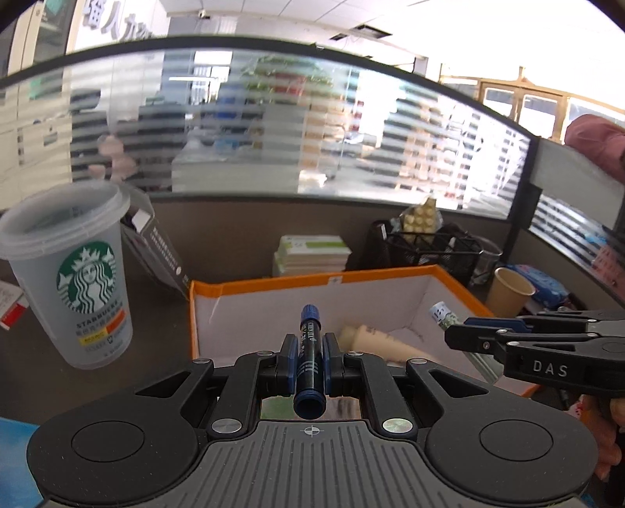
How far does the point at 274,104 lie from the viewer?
33.4 cm

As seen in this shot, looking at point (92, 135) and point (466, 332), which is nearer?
point (466, 332)

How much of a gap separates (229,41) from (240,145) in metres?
0.15

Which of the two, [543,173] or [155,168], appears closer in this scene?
[155,168]

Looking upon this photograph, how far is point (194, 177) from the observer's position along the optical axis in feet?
1.17

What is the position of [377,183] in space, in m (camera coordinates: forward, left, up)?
(0.439, -0.100, 0.137)

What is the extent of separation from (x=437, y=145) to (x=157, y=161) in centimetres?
43.2

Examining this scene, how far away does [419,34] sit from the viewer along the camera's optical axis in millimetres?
3170

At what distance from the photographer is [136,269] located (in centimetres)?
38.1

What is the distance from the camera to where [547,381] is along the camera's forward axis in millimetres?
102

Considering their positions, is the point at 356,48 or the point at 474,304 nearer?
the point at 474,304

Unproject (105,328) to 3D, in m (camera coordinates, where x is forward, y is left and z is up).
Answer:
(0.240, 0.214, -0.060)

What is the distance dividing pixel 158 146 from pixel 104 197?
128 millimetres

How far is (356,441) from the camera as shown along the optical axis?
55mm

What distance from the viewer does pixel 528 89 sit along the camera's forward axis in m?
2.77

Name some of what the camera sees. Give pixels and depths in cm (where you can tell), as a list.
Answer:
- black mesh organiser (426, 250)
- dark blue marker pen (309, 352): 11.6 cm
- dark counter (39, 364)
- open orange-rimmed box (340, 278): 29.6 cm

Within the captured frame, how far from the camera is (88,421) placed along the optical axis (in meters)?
0.05

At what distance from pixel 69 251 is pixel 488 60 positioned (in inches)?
215.49
